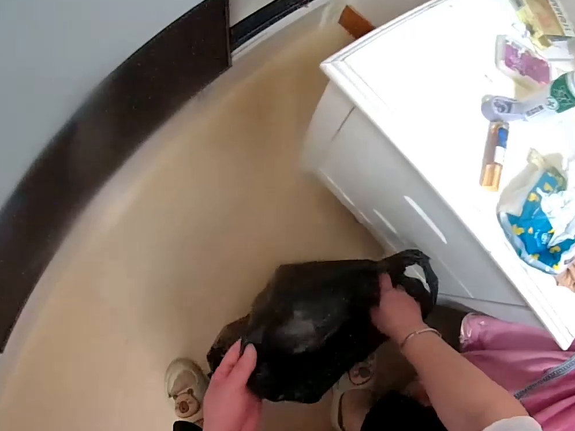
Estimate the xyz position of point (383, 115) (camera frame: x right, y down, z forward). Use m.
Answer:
(0.094, -0.104, 0.350)

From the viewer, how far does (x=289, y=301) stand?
21.67 inches

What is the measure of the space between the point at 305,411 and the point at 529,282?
0.636 metres

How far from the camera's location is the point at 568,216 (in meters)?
0.303

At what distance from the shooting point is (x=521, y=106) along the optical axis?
1.140 feet

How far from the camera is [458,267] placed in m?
0.506

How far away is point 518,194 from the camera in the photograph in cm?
32.3

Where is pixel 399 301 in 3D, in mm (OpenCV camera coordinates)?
(166, 130, 506)

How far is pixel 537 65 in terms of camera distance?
36.0cm

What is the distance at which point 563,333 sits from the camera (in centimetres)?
33.3

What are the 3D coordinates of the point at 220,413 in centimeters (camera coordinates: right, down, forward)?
(-8.1, 19.5, 32.3)

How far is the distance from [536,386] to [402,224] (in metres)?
0.346

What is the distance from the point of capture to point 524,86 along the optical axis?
35.1 cm

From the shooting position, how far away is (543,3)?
0.359 m
